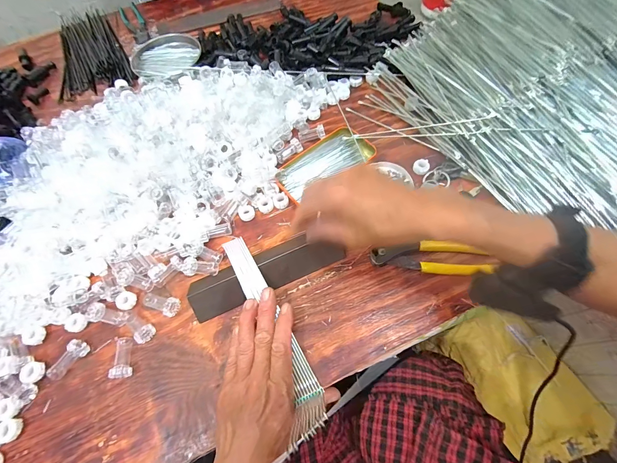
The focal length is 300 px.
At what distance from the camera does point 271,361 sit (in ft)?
1.01

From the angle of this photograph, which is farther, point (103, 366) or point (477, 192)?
point (477, 192)

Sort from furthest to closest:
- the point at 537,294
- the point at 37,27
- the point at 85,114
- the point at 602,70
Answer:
1. the point at 37,27
2. the point at 85,114
3. the point at 602,70
4. the point at 537,294

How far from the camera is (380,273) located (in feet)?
1.22

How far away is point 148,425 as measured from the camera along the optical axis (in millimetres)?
314

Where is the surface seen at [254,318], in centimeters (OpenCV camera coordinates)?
(-6.0, 9.6, 32.6)

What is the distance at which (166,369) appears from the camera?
343 millimetres

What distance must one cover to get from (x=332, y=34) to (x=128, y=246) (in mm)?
496

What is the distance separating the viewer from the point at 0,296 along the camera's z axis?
1.178 feet

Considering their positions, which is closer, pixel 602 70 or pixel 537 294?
pixel 537 294

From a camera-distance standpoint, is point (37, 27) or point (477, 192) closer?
point (477, 192)

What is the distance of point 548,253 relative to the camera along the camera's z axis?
23.8 cm

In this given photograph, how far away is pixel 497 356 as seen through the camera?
34.39 inches

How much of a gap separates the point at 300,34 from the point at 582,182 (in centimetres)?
50.4

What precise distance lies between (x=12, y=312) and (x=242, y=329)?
0.940 ft

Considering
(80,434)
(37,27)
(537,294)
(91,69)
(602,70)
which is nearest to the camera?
(537,294)

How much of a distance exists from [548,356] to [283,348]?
948 millimetres

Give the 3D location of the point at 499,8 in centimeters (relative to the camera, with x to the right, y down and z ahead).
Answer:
(28.9, -33.8, 45.9)

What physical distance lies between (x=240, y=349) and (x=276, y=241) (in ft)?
0.48

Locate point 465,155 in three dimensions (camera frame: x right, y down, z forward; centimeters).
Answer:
(22.2, -10.7, 42.7)

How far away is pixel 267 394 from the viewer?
0.967 ft

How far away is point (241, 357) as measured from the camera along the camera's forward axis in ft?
1.02

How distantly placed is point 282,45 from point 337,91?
0.14 m
